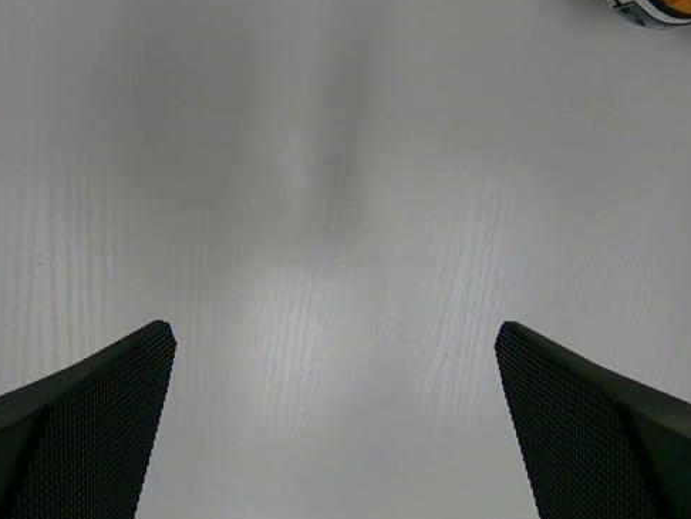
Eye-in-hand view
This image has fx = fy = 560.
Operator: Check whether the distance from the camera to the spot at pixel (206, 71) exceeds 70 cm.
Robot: Nope.
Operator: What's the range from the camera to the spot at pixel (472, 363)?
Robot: 32.2 cm.
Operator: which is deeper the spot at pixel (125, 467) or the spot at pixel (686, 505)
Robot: The spot at pixel (125, 467).
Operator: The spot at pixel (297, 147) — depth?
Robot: 28.4 cm.
